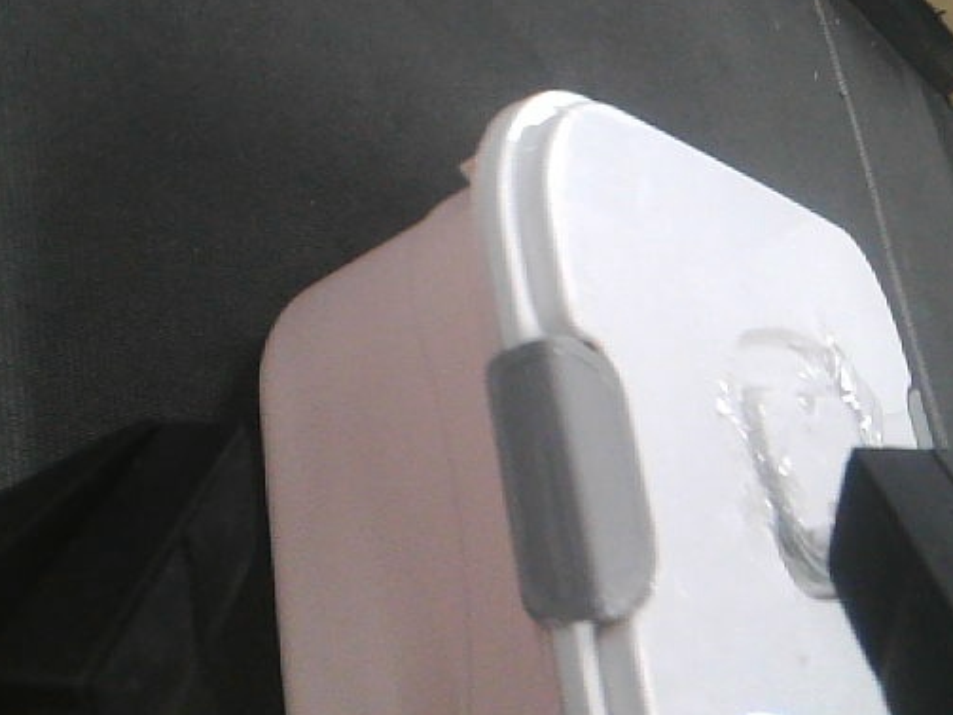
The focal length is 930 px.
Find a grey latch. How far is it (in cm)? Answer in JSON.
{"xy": [563, 433], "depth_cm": 22.3}
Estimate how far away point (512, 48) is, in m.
0.580
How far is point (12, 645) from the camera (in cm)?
7.8
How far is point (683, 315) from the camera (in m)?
0.288
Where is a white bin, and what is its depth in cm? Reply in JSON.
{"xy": [715, 306], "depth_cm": 30.8}
